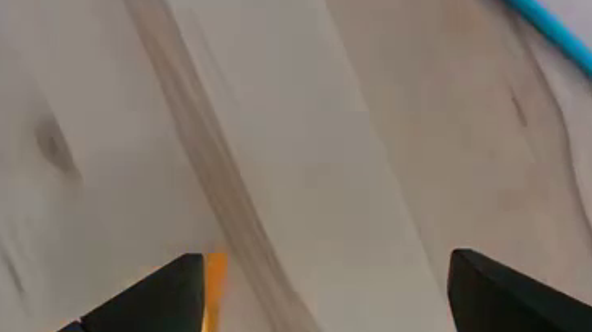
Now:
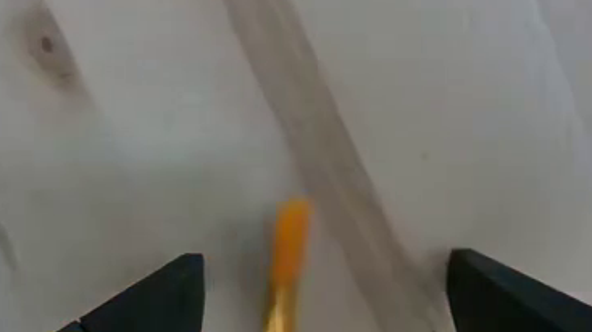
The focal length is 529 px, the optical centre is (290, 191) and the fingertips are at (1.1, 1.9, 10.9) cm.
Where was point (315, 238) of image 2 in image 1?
[231, 278]
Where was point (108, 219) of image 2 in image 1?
[91, 261]
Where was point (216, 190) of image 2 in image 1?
[165, 243]
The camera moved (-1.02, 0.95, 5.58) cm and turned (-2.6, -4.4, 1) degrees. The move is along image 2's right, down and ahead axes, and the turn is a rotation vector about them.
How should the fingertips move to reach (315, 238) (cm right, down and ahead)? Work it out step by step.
Same point in image 1: (231, 278)
Lens distortion: small
With the camera's turn undone = (231, 278) rotated by (2.6, 4.4, -1) degrees = (273, 254)
Parallax in x = 273 − 315 = -42 px
Pixels from centre = 273 − 290 = -17 px
Depth = (focal length × move right − pixels from centre × move ahead) ÷ parallax = (529 × (-1.02) − (-17) × 5.58) ÷ (-42) = (-539.58 − (-94.86)) ÷ (-42) = -444.72 ÷ (-42) = 10.6 cm
Right of the camera = (x − centre x) × depth ÷ focal length = (315 − 290) × 10.6 ÷ 529 = 0.5 cm
Down from the camera = (y − centre y) × depth ÷ focal length = (238 − 191) × 10.6 ÷ 529 = 0.9 cm
Offset = (right, down, depth) − fingertips = (0.5, 0.9, 10.6) − (1.1, 1.9, 10.9) = (-0.6, -1.0, -0.3) cm
If I closed now, would that point be between the fingertips? yes
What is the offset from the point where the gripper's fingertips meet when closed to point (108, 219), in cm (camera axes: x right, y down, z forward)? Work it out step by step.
Same point in image 1: (91, 261)
Lens distortion: small
With the camera's turn undone = (91, 261) rotated by (2.6, 4.4, -1) degrees = (138, 238)
Parallax in x = 138 − 108 = 30 px
Pixels from centre = 138 − 290 = -152 px
Depth = (focal length × move right − pixels from centre × move ahead) ÷ parallax = (529 × (-1.02) − (-152) × 5.58) ÷ 30 = (-539.58 − (-848.16)) ÷ 30 = 308.58 ÷ 30 = 10.3 cm
Right of the camera = (x − centre x) × depth ÷ focal length = (108 − 290) × 10.3 ÷ 529 = -3.5 cm
Down from the camera = (y − centre y) × depth ÷ focal length = (219 − 191) × 10.3 ÷ 529 = 0.5 cm
Offset = (right, down, depth) − fingertips = (-3.5, 0.5, 10.3) − (1.1, 1.9, 10.9) = (-4.6, -1.4, -0.6) cm
If I closed now, would that point be between the fingertips? maybe
